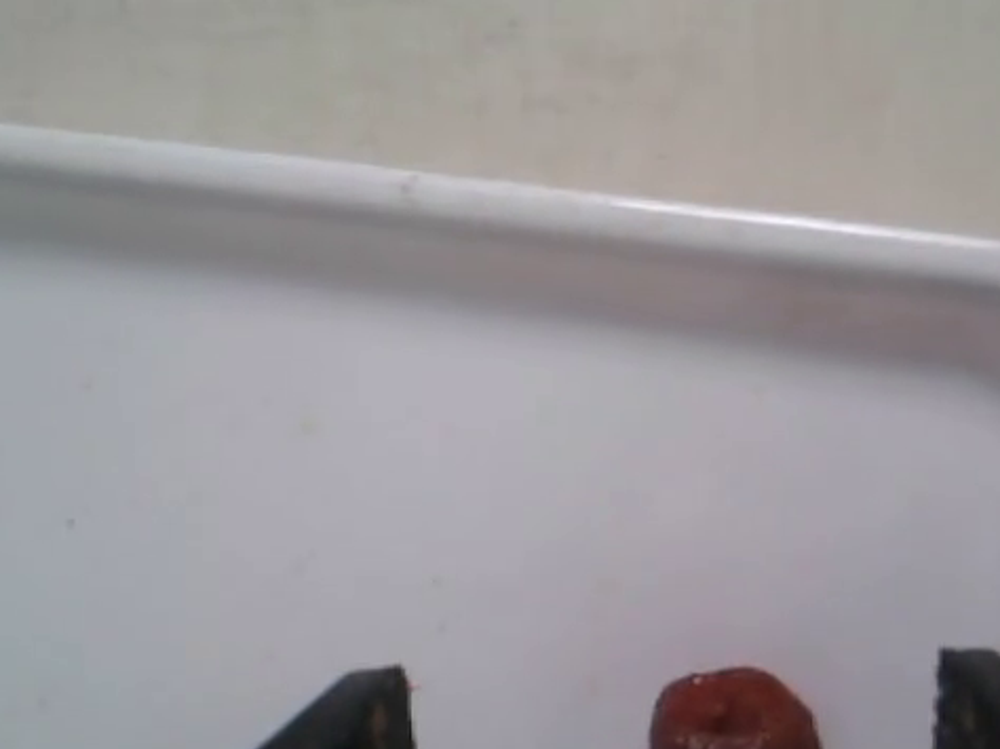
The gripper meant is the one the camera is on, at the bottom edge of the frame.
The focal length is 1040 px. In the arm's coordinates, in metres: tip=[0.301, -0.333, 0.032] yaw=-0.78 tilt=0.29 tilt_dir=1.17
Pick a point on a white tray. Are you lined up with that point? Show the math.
White tray: pixel (558, 452)
Where the gripper would land: (695, 634)
Offset right in the picture ≈ -0.022 m
Offset up in the picture ≈ 0.029 m
Picture right, in the arm's axes = (cos(yaw), sin(yaw)) = (cos(-0.78), sin(-0.78)) = (0.711, -0.703)
Picture up, in the arm's axes = (-sin(yaw), cos(yaw)) = (0.703, 0.711)
Move = offset right × picture right + offset up × picture up = -0.022 × (0.711, -0.703) + 0.029 × (0.703, 0.711) = (0.005, 0.036) m
Target = tip + move = (0.301, -0.333) + (0.005, 0.036) = (0.306, -0.297) m
Distance to move = √(0.005² + 0.036²) = 0.036 m
Lined up (within 0.02 m)? 0.036 ≥ 0.02, so no
